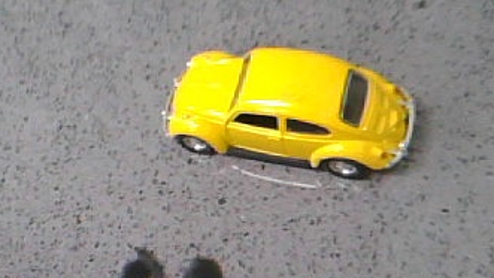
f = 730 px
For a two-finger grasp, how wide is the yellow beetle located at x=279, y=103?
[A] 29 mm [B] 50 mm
[B] 50 mm
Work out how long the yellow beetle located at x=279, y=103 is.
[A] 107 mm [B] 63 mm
[A] 107 mm
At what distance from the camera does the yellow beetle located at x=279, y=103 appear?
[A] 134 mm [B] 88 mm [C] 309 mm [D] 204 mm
[C] 309 mm
